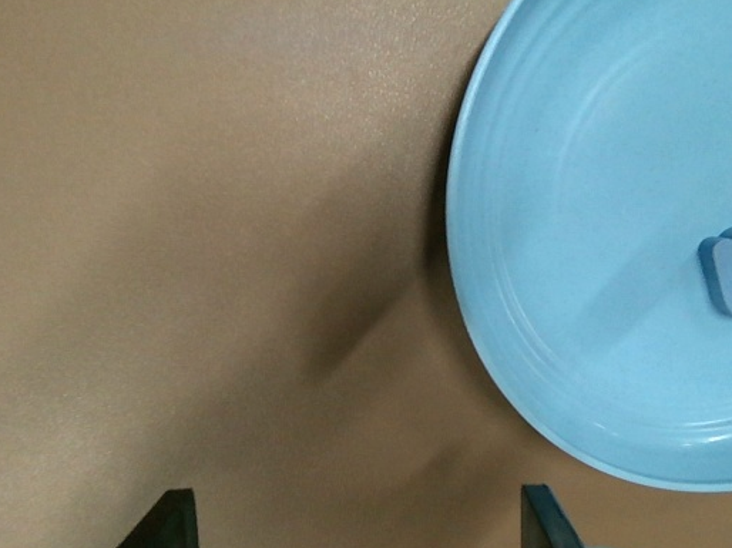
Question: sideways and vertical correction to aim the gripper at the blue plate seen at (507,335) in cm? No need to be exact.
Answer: right by 5 centimetres, up by 4 centimetres

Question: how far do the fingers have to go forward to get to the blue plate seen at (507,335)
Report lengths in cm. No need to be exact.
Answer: roughly 2 centimetres

